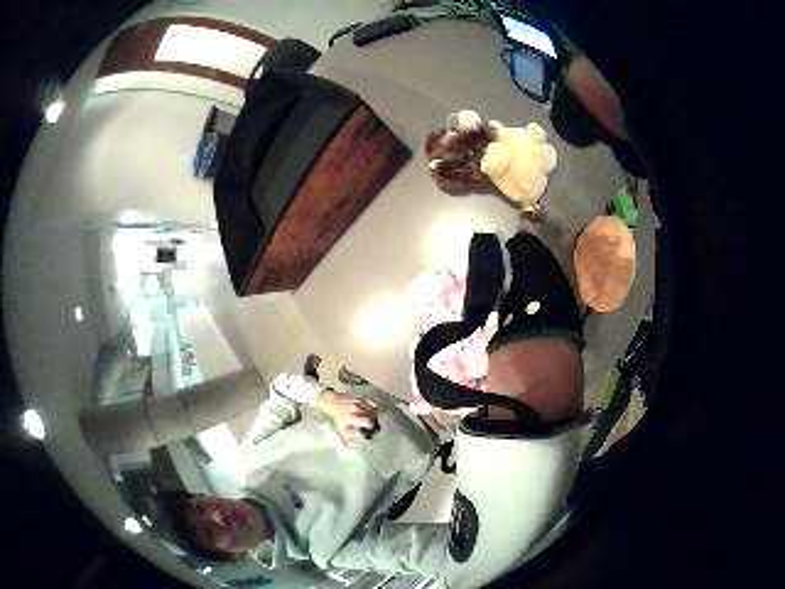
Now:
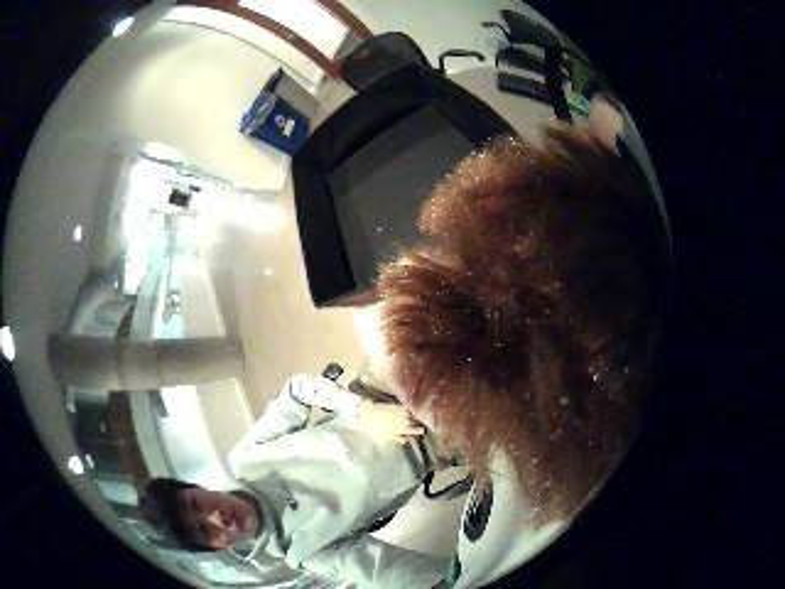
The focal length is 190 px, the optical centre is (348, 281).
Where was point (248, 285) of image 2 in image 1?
[248, 315]
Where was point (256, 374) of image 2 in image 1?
hidden
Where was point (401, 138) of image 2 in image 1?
[289, 136]
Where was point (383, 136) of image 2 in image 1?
[278, 140]
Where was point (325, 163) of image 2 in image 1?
[243, 181]
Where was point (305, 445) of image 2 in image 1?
[299, 438]
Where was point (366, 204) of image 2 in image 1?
[276, 202]
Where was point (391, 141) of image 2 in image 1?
[283, 141]
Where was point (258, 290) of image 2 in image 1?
[258, 317]
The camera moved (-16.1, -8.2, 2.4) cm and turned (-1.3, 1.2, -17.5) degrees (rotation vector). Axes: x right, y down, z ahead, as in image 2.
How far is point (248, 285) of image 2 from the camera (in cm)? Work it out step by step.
In image 1: (248, 315)
Lens distortion: too large to triangulate
Depth ≈ 234.6 cm
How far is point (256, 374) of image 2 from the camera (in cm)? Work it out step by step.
In image 1: hidden, so can't triangulate
Depth ≈ 216.0 cm
